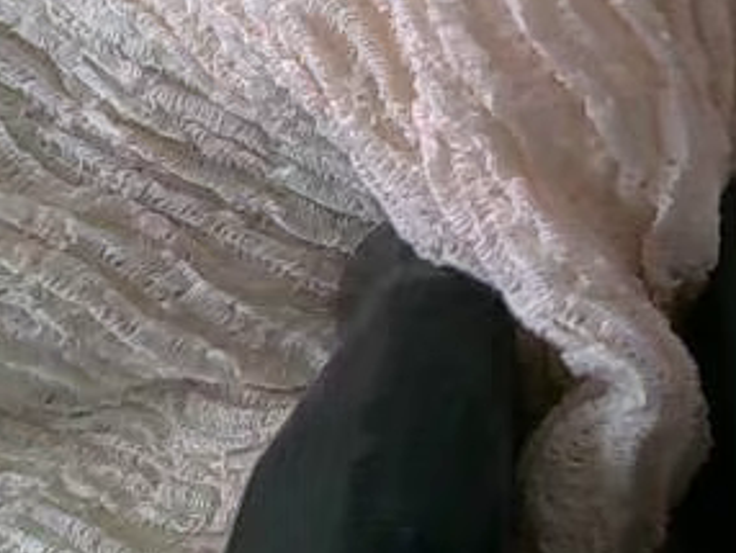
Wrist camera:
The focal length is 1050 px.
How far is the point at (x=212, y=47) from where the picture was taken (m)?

0.079 metres

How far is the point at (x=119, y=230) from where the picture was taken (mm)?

90 millimetres

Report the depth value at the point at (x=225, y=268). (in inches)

3.6 inches

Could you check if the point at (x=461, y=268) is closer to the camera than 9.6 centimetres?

yes

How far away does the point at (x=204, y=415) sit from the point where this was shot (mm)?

98 millimetres

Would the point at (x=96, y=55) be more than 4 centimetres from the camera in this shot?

yes

